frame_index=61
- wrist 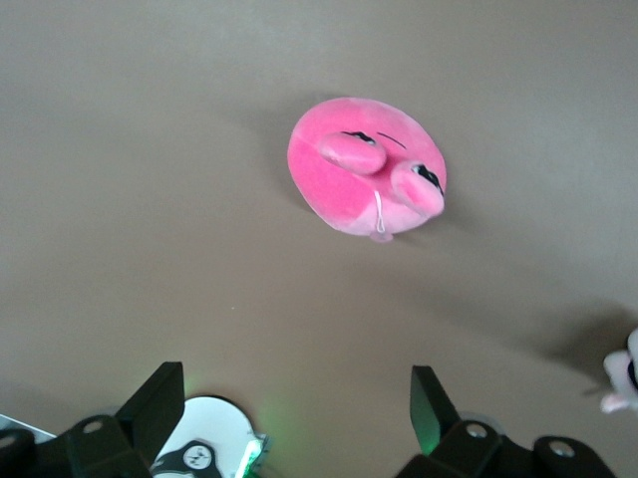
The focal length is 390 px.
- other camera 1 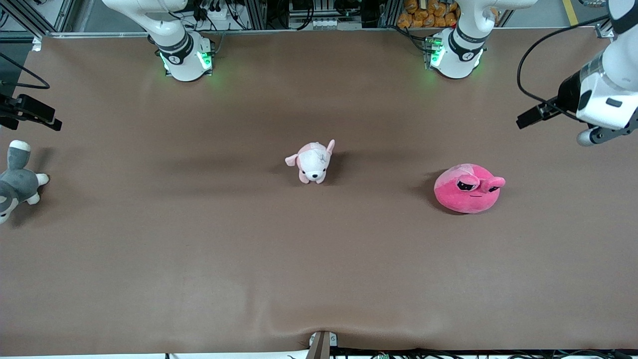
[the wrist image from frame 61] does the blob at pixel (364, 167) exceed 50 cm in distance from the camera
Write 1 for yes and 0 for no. 0
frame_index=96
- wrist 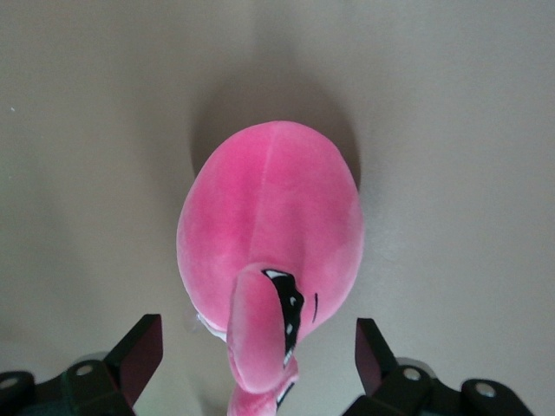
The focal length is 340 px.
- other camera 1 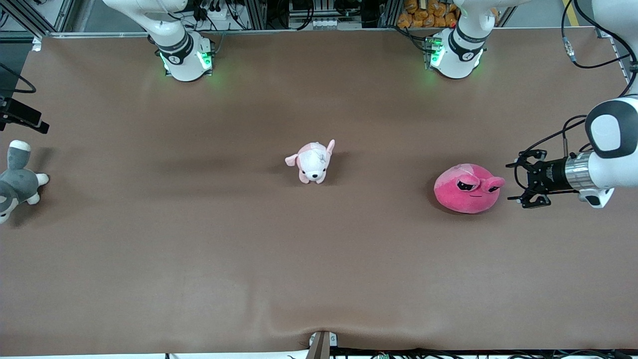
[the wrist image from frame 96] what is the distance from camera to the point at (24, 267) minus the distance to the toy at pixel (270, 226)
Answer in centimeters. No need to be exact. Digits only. 26
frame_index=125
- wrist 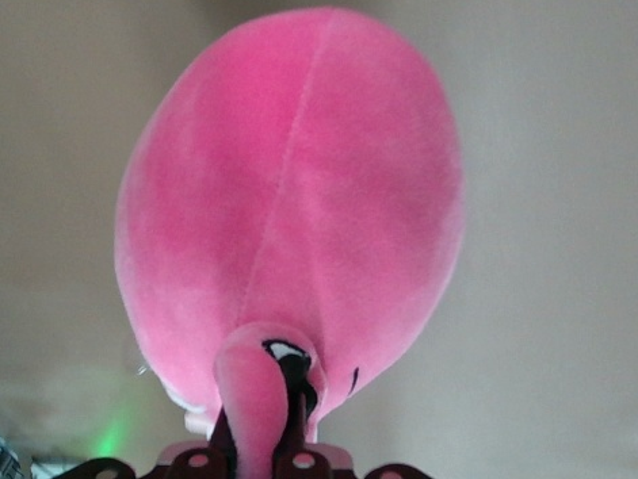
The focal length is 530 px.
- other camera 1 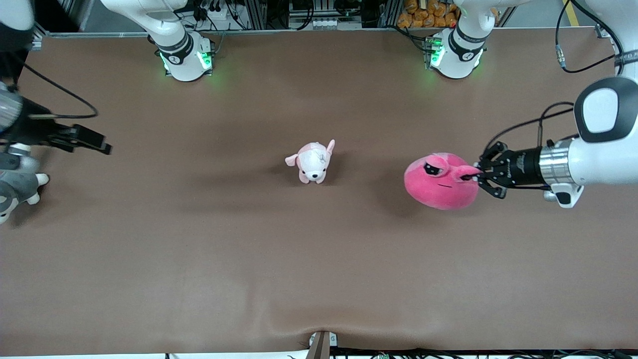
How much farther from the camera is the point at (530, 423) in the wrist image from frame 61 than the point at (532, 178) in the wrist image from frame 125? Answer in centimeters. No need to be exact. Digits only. 19
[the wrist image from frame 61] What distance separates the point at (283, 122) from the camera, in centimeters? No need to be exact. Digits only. 50
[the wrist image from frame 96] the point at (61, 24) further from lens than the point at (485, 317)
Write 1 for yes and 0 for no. 0
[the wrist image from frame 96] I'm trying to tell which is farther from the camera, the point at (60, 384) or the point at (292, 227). point at (292, 227)
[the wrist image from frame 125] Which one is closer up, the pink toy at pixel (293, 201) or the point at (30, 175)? pink toy at pixel (293, 201)
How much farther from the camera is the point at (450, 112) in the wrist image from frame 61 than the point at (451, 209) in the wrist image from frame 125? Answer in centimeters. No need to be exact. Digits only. 27
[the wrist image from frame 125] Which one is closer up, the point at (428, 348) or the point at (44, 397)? point at (428, 348)
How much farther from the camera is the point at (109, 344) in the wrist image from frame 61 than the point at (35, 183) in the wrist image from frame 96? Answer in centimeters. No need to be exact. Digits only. 27
